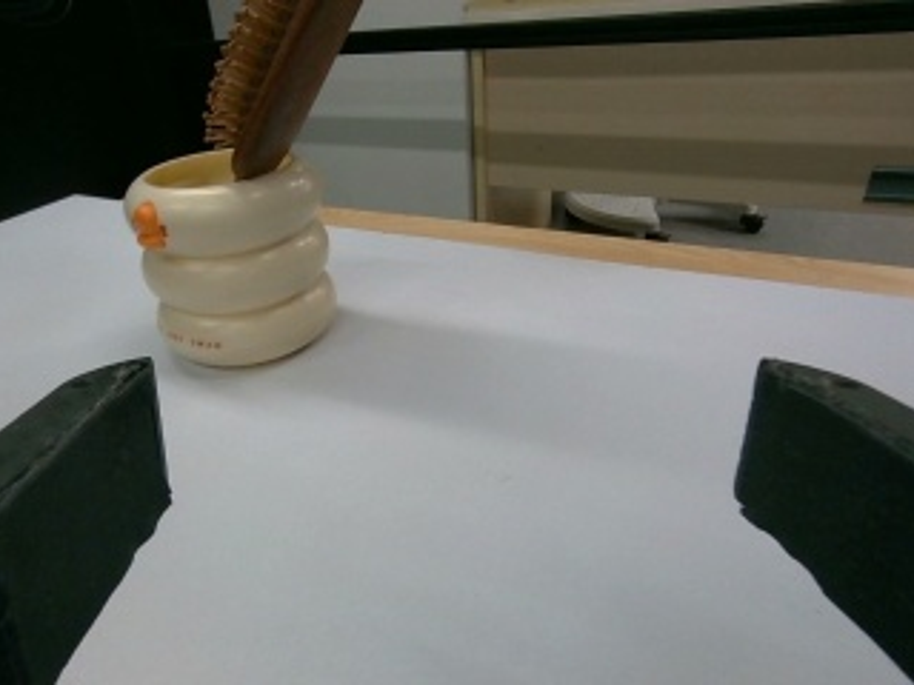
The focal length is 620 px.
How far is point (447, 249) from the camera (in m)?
0.458
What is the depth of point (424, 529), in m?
0.231
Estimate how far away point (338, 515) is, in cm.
24.2
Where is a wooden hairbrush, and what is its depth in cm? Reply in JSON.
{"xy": [289, 32], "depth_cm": 25.3}
